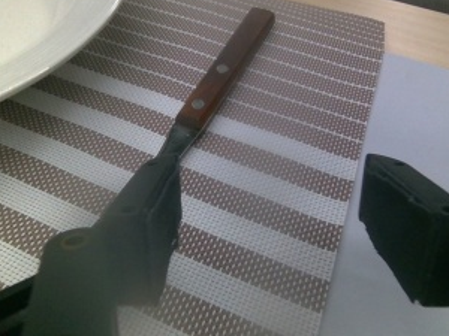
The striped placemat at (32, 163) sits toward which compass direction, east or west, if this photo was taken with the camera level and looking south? east
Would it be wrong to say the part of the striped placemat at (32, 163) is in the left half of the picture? no
